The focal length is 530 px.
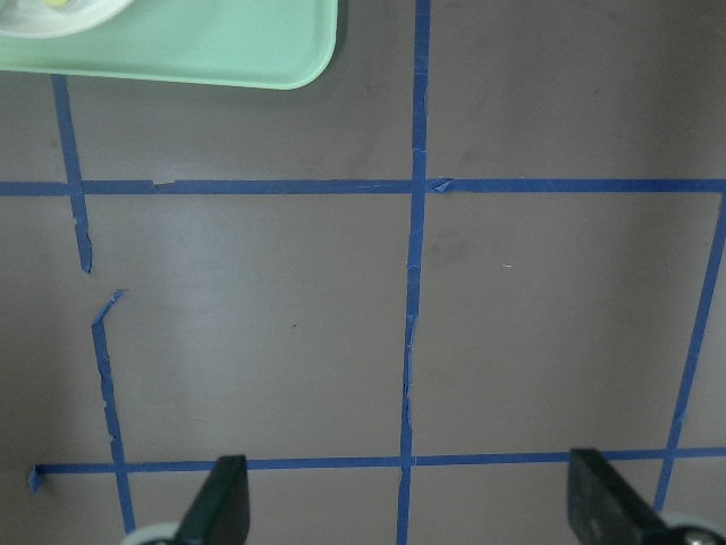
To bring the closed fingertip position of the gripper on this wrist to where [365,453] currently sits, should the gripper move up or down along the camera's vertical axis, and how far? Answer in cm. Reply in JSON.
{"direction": "down", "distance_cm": 9.8}

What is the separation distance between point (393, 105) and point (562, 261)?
0.583 feet

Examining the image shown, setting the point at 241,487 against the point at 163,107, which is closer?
the point at 241,487

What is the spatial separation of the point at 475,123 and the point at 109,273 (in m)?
0.291

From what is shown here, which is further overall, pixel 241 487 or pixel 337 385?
pixel 337 385

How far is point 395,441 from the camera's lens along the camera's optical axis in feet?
1.495

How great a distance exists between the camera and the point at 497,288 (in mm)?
415

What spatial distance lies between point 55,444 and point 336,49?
389 millimetres

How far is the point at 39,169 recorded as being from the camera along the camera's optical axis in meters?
0.368

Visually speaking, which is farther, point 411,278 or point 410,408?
point 410,408

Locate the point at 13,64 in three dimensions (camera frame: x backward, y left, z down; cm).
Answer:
(-33.3, 22.4, -13.4)

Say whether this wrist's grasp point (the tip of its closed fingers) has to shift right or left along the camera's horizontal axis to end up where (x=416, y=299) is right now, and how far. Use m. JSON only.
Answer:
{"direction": "right", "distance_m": 0.029}

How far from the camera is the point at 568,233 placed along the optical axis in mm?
403

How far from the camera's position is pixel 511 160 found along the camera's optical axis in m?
0.383

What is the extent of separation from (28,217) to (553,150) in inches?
15.04

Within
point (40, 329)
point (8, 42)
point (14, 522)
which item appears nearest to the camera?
point (8, 42)

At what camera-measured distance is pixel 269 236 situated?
1.287ft

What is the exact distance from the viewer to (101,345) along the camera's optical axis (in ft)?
1.355

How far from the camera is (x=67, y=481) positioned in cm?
45.2

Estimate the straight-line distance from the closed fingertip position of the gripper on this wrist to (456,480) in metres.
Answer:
0.345

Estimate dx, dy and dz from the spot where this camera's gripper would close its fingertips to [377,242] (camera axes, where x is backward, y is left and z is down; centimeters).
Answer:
(-23.7, 0.3, -8.2)

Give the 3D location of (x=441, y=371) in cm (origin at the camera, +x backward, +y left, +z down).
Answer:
(-43.6, -6.4, 8.1)

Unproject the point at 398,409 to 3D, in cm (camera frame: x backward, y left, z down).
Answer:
(-44.6, -2.9, 11.4)

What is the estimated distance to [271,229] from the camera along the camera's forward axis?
39.1cm

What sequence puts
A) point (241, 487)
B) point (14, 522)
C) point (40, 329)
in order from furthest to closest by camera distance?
point (14, 522) → point (40, 329) → point (241, 487)

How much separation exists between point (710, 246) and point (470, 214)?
196 millimetres

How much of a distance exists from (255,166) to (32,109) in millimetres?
153
